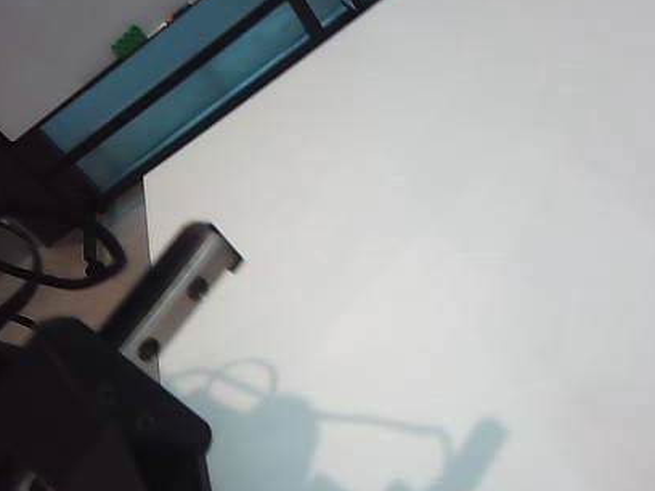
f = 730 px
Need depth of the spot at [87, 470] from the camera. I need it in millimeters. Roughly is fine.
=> roughly 149 millimetres
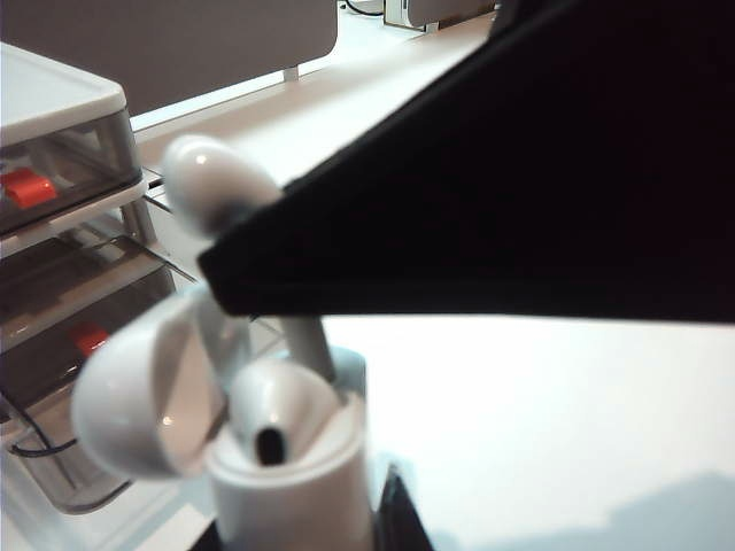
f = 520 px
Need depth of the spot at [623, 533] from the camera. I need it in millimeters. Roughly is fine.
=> roughly 244 millimetres
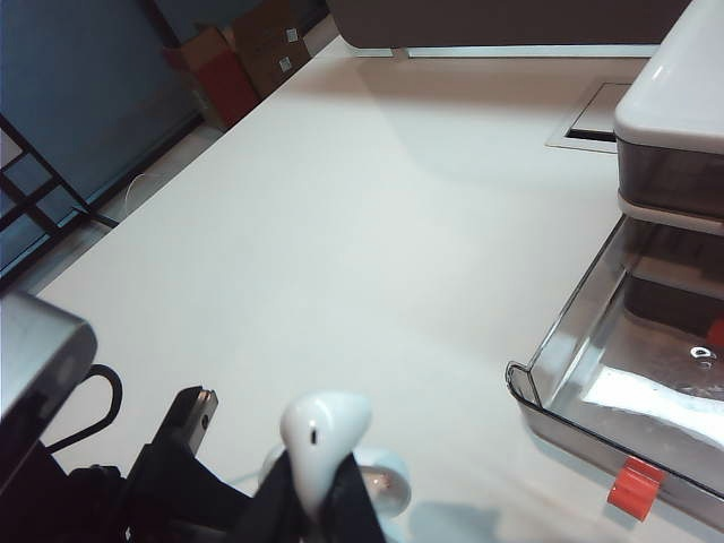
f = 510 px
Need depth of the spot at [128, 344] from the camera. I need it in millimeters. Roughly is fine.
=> roughly 533 millimetres
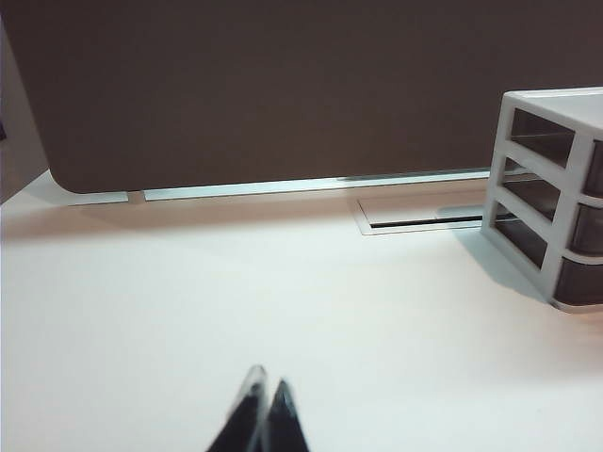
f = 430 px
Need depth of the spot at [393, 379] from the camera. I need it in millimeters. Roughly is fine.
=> roughly 312 millimetres
